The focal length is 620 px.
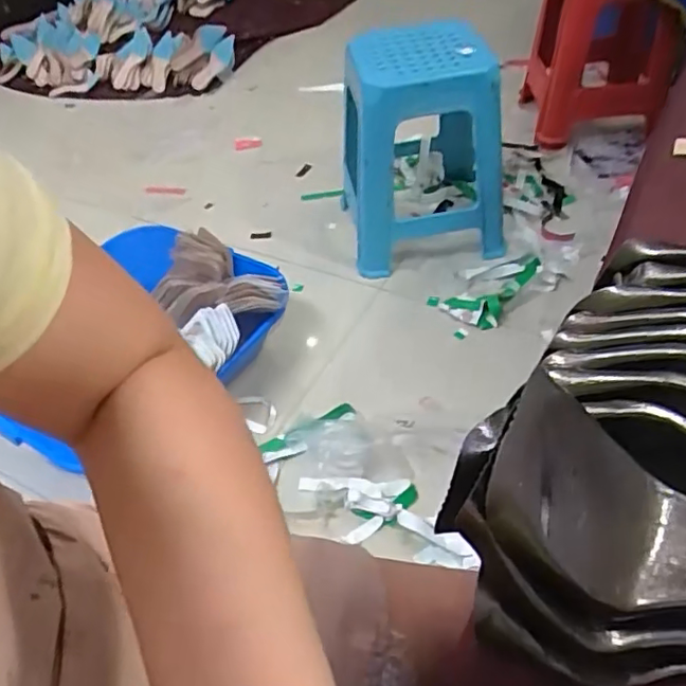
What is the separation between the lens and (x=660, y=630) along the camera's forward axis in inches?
10.83

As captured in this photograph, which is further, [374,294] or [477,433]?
[374,294]

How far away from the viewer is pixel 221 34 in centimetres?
212.7

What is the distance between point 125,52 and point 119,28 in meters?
0.281

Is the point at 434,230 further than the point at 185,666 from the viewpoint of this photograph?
Yes

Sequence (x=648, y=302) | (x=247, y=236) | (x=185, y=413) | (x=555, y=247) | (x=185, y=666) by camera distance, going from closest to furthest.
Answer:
(x=185, y=666)
(x=185, y=413)
(x=648, y=302)
(x=555, y=247)
(x=247, y=236)

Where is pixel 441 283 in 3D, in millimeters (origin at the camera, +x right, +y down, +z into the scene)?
(232, -140, 1453)

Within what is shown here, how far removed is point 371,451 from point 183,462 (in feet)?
3.027

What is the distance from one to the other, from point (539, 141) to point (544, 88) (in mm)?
204

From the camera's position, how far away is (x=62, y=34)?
247.3 cm

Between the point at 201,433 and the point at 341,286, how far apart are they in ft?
4.243

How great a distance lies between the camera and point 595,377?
32.3 cm

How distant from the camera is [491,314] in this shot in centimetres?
139.1

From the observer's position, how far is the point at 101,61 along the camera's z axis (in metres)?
2.384

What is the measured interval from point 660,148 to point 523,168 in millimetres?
1182

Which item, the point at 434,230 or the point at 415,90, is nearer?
the point at 415,90

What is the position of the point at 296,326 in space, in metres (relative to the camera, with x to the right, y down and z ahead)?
(-0.111, -0.039, 1.493)

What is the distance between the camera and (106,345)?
0.772 feet

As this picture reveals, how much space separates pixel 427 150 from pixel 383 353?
678mm

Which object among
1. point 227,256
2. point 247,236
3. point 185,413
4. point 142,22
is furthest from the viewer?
point 142,22

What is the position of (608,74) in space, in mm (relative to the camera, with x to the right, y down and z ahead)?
(851, -862, 1994)

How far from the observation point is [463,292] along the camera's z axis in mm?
1428

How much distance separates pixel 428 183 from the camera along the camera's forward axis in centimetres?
173.2
